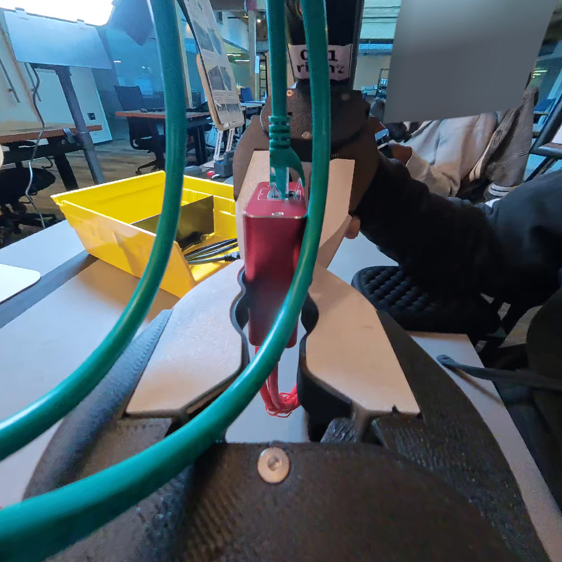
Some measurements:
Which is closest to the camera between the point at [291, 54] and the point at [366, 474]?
The point at [366, 474]
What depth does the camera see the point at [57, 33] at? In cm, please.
52.6 centimeters
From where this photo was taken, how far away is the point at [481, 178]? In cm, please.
82.3 centimeters
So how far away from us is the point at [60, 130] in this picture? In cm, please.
158.7 centimeters
